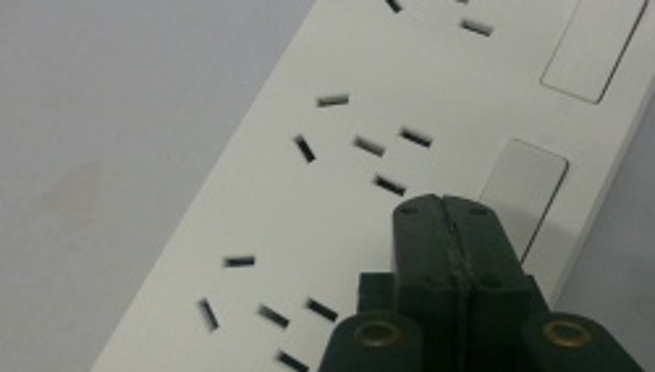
Identify the one closer to the camera: pixel (x=601, y=43) or pixel (x=40, y=231). Answer: pixel (x=601, y=43)
Find the distance between pixel (x=244, y=326) and the camera. Give it in meters. Answer: 0.130 m
What's the depth of pixel (x=134, y=37) in this frame, in meters? Answer: 0.205 m
the camera and pixel (x=632, y=155) more than 0.06 m apart? (Y/N) Answer: Y
Give the depth of pixel (x=179, y=11) relative to the camera. Give it in meters. Answer: 0.202 m
Give me the depth of pixel (x=556, y=368). Give it in meters. Answer: 0.061 m
